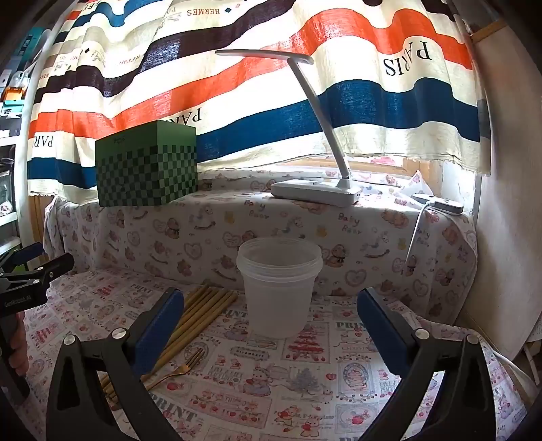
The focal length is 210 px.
<question>Say the depth of the white desk lamp.
A. 0.135 metres
B. 0.282 metres</question>
<answer>B</answer>
<question>Teleop here, how wide is the translucent plastic cup so I can set the jaws?
A. 0.037 metres
B. 0.076 metres</question>
<answer>B</answer>
<question>camera to the gold fork distance pls
A. 0.169 metres
B. 0.243 metres</question>
<answer>A</answer>
